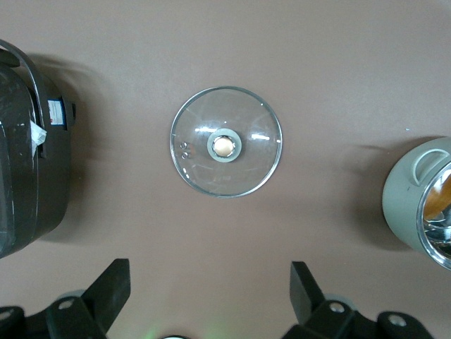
Find: distance between gripper tips and the lid seen at 226,132. No need to be exact. Use a full sentence. The straight-line distance between the gripper tips and the lid seen at 226,132 is 16 in.
